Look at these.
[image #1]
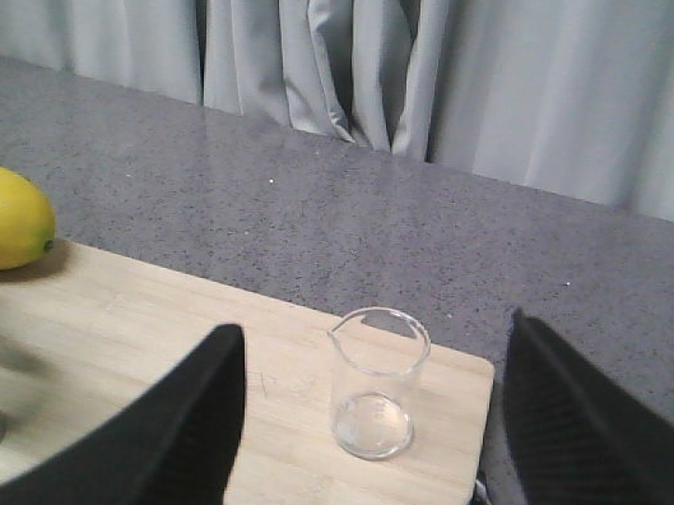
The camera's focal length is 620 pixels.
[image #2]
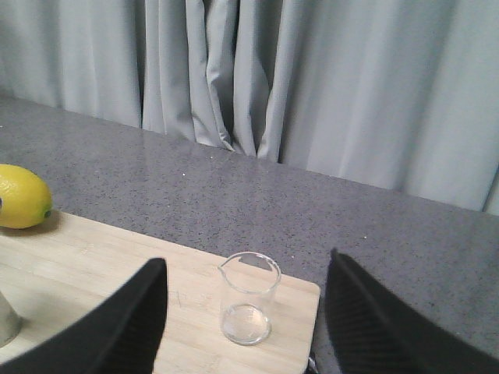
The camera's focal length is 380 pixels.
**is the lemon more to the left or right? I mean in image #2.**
Left.

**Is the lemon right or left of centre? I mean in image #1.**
Left.

